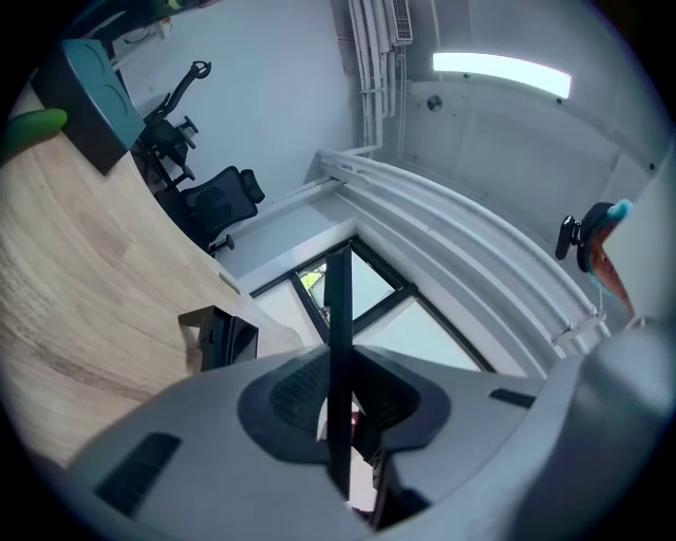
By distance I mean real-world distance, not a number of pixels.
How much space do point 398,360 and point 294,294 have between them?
1569mm

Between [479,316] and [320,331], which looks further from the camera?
[320,331]

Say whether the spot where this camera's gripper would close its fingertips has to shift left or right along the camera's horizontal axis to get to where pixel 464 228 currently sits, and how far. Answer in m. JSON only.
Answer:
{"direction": "right", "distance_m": 0.848}

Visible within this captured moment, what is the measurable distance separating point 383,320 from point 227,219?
1.594 metres

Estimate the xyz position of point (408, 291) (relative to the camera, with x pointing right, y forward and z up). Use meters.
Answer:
(0.613, 1.322, -0.193)

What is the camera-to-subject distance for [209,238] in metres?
1.104

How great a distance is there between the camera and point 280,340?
2.107 ft

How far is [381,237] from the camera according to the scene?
1.428 metres

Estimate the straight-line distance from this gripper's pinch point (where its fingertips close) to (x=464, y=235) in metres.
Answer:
1.178

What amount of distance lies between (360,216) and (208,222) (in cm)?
145.7

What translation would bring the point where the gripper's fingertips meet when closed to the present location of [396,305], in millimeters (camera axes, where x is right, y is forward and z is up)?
(484, 1169, -257)

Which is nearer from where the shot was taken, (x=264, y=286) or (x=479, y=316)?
(x=479, y=316)

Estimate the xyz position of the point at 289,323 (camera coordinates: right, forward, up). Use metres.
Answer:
(-0.440, 1.374, -0.499)

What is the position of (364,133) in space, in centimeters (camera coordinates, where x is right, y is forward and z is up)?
(38.0, 185.2, 193.5)

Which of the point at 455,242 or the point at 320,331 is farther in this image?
the point at 320,331

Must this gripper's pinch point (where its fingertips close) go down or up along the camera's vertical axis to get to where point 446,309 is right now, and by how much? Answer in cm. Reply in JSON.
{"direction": "down", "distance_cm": 26.8}

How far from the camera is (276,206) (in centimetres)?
173.4

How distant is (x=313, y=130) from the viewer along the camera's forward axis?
66.54 inches

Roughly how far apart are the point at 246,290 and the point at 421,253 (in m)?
1.695

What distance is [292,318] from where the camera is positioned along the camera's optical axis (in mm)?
1403

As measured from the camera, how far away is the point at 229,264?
1518mm

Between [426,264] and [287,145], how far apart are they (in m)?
2.097

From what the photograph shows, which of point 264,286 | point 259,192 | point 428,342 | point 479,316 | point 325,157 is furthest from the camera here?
point 325,157

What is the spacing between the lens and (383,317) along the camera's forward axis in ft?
4.143

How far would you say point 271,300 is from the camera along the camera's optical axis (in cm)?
155.0

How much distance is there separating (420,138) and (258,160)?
219.9 centimetres

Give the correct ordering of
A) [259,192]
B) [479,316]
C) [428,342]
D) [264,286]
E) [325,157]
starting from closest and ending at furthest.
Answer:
[479,316] → [428,342] → [259,192] → [264,286] → [325,157]
